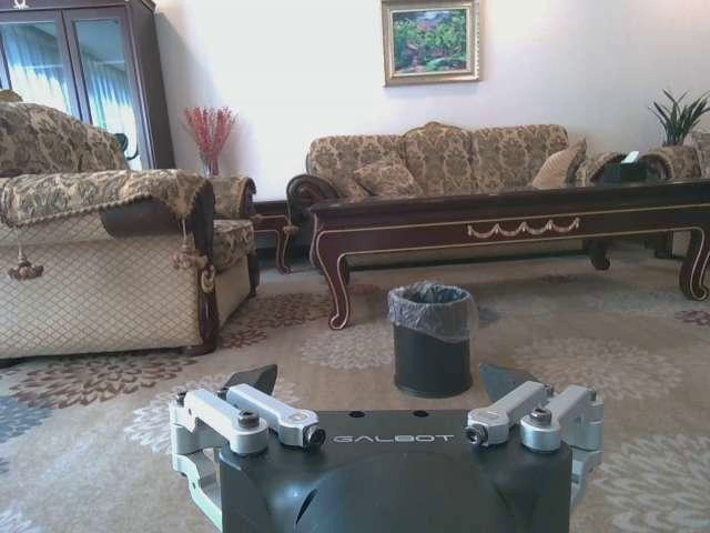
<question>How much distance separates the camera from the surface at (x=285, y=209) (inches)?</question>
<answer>The surface at (x=285, y=209) sits about 114 in away.</answer>
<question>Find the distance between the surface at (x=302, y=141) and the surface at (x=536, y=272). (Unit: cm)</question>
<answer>Looks like 216 cm.</answer>
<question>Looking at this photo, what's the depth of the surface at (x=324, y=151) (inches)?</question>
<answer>I'd say 133 in.</answer>
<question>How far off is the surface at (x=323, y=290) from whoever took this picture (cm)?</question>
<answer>It's 248 cm away.</answer>
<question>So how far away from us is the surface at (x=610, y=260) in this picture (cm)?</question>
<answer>Maybe 273 cm.</answer>
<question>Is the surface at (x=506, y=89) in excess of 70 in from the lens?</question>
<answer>Yes</answer>
